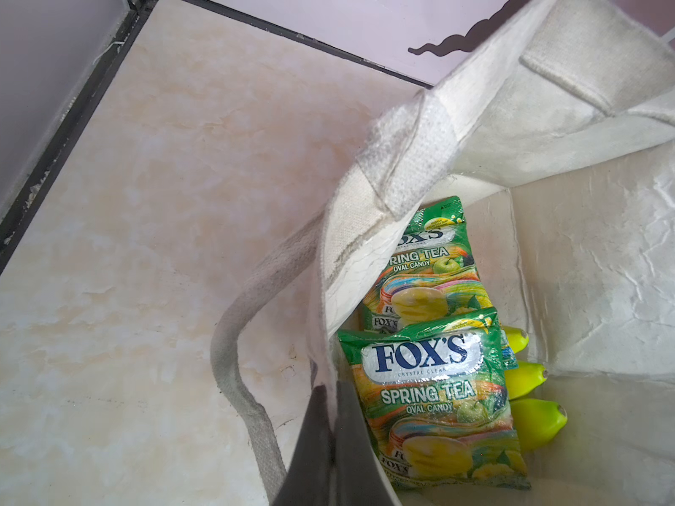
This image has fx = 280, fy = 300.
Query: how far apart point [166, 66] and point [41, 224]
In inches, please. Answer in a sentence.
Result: The actual distance between point [166, 66] and point [41, 224] is close to 9.7 inches.
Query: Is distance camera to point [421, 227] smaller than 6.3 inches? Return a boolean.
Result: false
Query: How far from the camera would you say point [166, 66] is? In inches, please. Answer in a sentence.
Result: From the lens, point [166, 66] is about 14.9 inches away.
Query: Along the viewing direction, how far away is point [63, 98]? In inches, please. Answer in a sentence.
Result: The z-distance from the camera to point [63, 98] is 14.4 inches.
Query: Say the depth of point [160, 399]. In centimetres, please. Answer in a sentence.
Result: Point [160, 399] has a depth from the camera of 26.8 centimetres.
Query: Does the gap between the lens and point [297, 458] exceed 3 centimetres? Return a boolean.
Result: true
